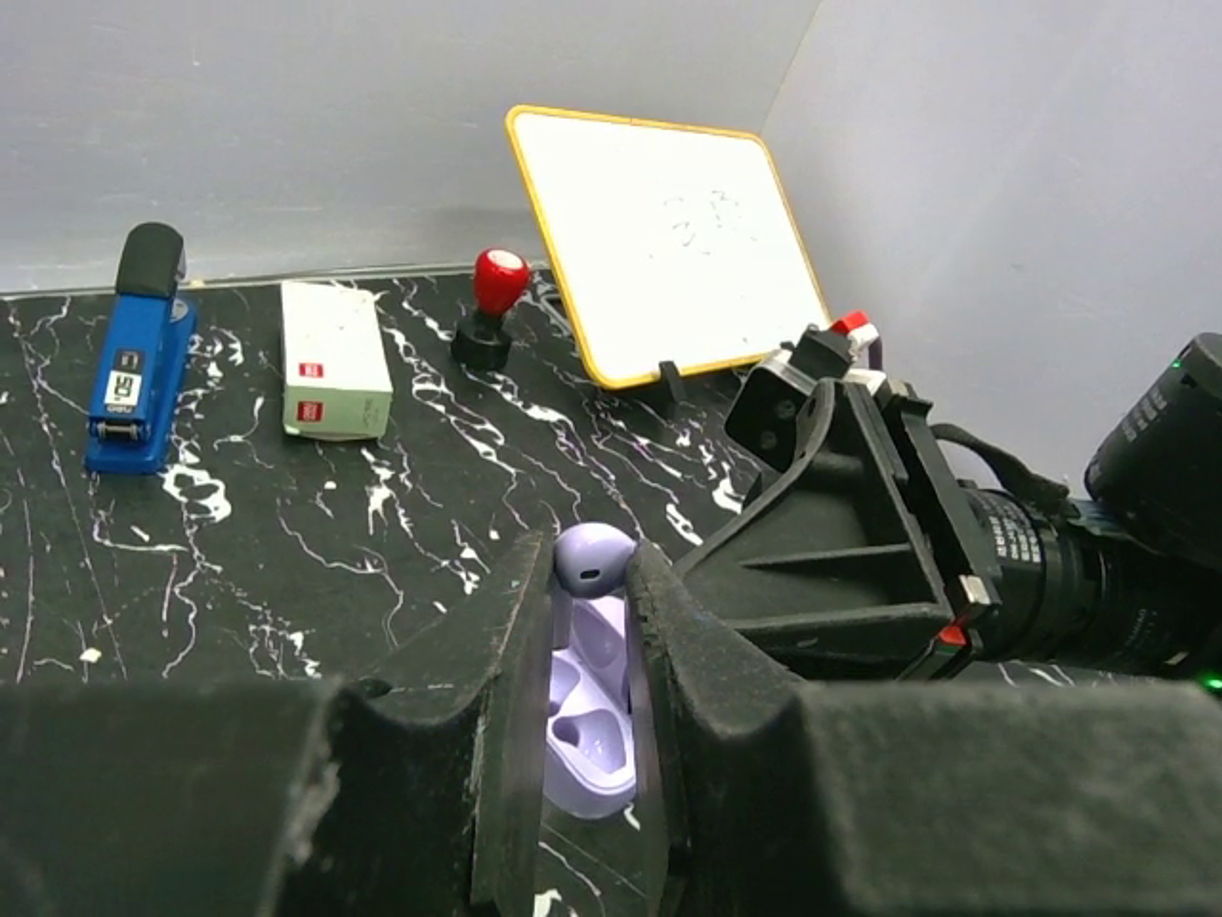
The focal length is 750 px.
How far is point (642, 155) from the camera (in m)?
0.585
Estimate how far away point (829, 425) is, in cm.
24.2
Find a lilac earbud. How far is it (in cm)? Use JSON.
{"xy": [594, 554], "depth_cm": 14.1}
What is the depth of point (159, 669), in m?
0.295
